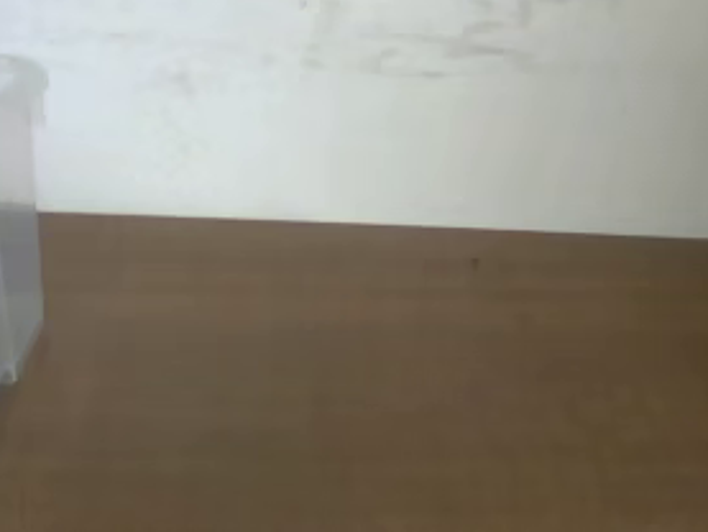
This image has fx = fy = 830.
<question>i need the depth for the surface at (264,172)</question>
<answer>613 millimeters</answer>
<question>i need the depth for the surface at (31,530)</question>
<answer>338 millimeters</answer>
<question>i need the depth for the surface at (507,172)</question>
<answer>609 millimeters</answer>
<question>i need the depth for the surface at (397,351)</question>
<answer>467 millimeters</answer>
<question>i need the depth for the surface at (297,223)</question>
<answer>621 millimeters</answer>
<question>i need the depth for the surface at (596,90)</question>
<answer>580 millimeters</answer>
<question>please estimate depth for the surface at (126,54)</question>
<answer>578 millimeters</answer>
